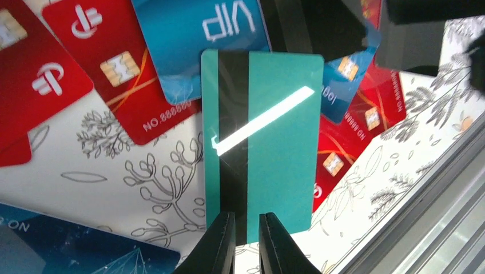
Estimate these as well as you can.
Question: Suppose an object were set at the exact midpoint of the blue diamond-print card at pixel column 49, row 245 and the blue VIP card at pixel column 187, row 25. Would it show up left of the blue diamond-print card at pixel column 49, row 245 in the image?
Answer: no

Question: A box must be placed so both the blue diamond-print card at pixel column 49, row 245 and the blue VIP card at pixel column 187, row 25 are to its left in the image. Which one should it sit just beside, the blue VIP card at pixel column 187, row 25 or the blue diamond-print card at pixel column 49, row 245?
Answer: the blue VIP card

